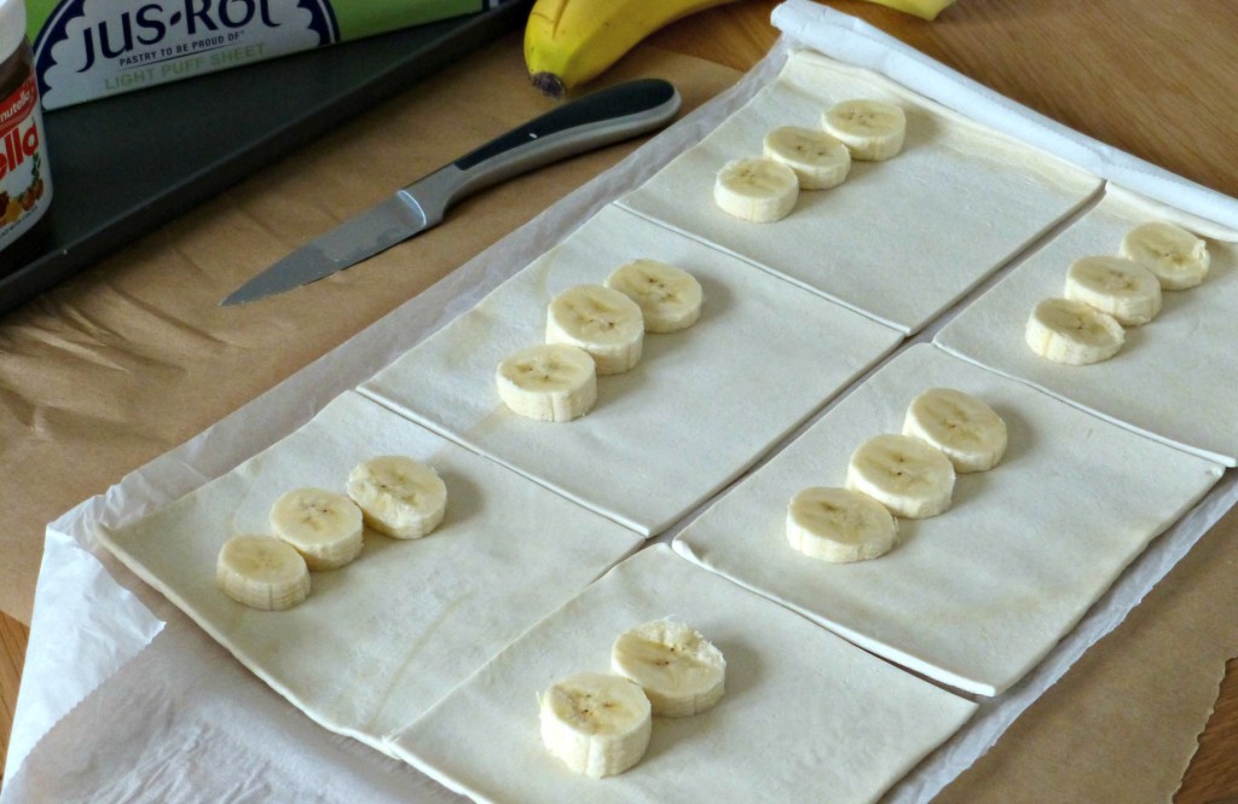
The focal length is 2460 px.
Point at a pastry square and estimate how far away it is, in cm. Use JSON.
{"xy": [719, 748], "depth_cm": 66.0}
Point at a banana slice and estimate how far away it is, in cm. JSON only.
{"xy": [839, 525], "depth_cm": 71.8}
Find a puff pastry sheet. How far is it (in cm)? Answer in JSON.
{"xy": [391, 585], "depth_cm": 70.3}
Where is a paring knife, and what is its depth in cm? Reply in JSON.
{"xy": [472, 179], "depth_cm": 86.5}
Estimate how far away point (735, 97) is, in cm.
93.0
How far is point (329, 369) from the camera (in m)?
0.790
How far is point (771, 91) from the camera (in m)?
0.918
